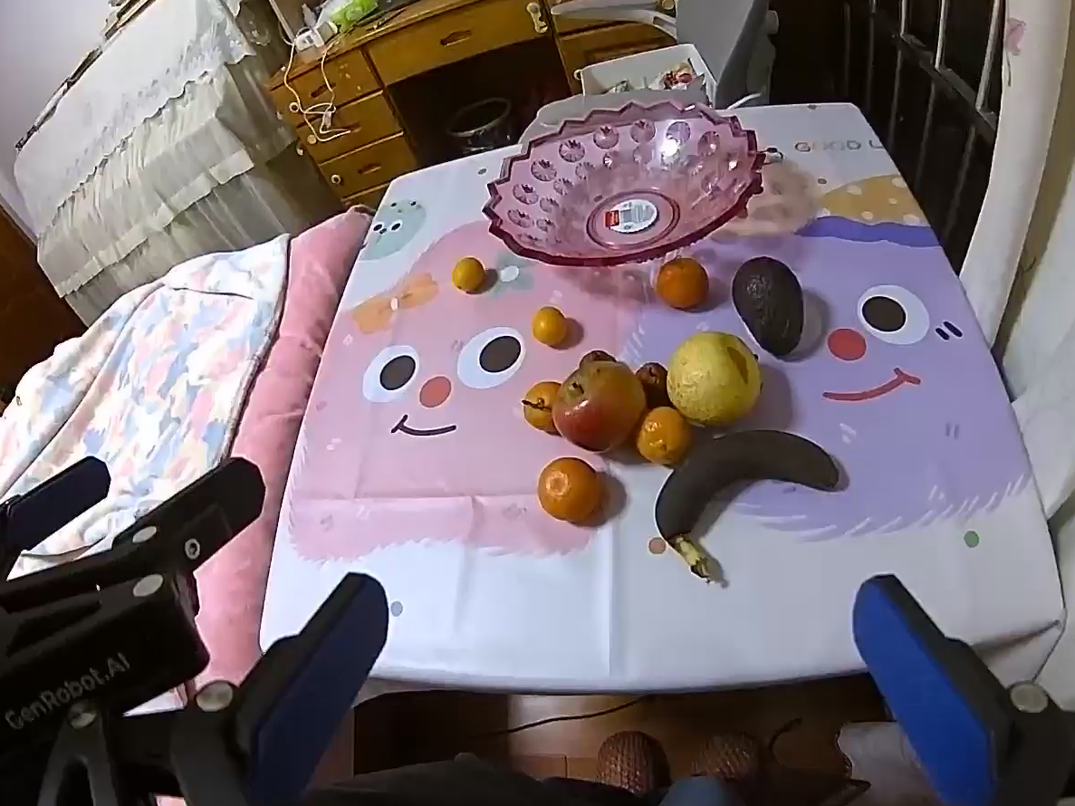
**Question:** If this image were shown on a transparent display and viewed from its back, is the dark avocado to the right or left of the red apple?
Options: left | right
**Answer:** left

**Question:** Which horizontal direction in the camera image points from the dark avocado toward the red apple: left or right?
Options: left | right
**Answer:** left

